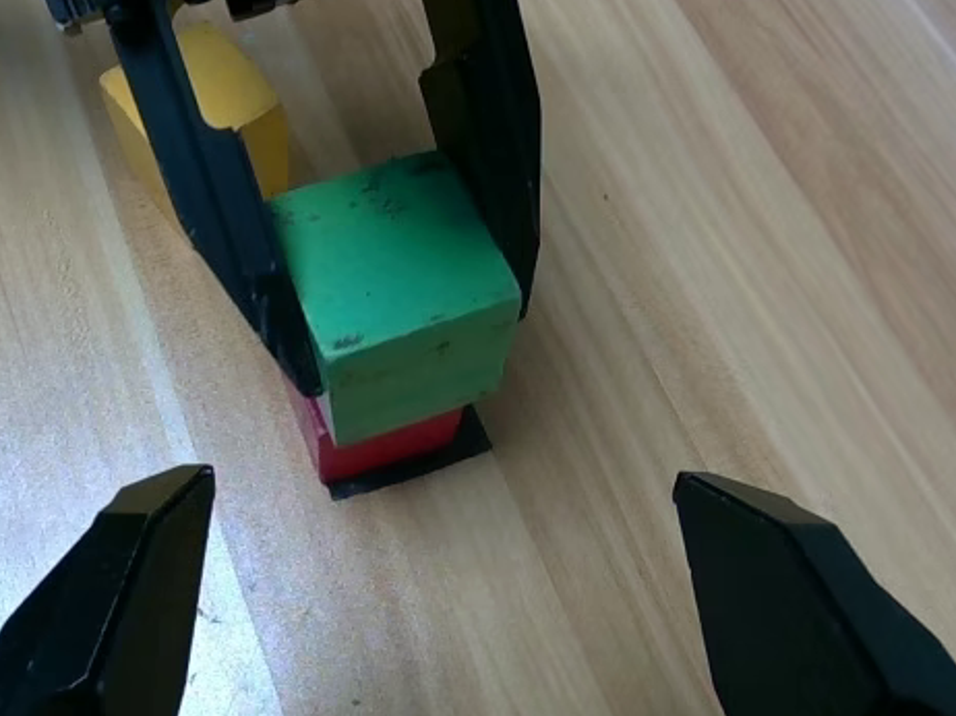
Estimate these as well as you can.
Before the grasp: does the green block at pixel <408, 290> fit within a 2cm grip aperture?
No.

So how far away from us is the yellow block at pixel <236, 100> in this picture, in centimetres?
22.9cm.

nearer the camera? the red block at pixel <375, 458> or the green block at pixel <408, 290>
The green block.

